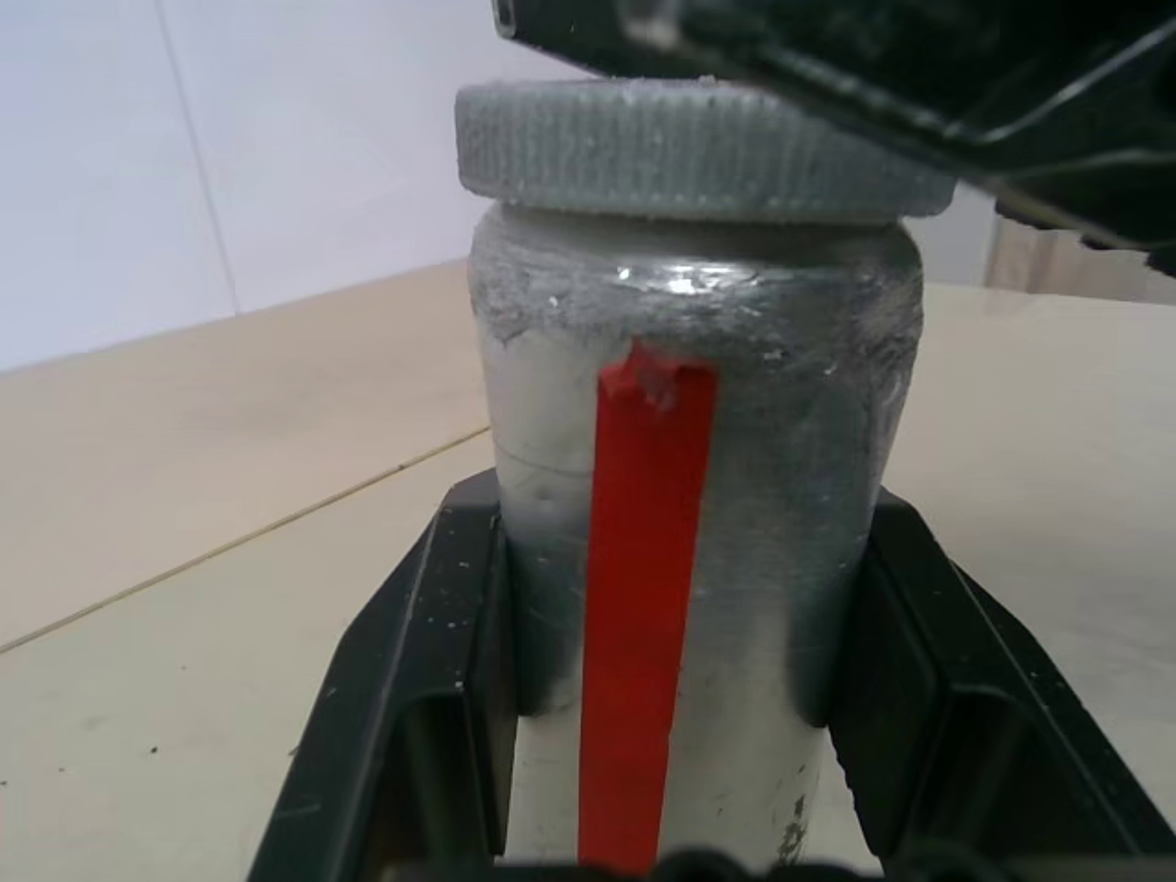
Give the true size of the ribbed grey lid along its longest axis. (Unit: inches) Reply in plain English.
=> 1.4 inches, roughly.
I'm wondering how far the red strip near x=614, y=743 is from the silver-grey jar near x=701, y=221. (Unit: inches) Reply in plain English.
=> Best guess: 1.9 inches.
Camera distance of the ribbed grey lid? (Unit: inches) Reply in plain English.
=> Its depth is about 2.1 inches.
